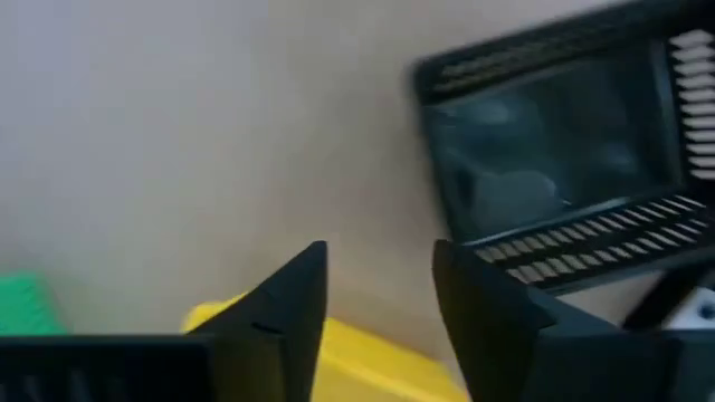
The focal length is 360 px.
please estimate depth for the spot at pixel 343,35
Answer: 19.2 centimeters.
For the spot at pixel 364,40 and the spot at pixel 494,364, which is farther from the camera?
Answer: The spot at pixel 364,40.
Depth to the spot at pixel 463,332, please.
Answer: 8.7 centimeters.
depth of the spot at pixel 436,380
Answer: 19.2 centimeters.
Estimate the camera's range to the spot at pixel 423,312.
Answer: 21.6 centimeters.
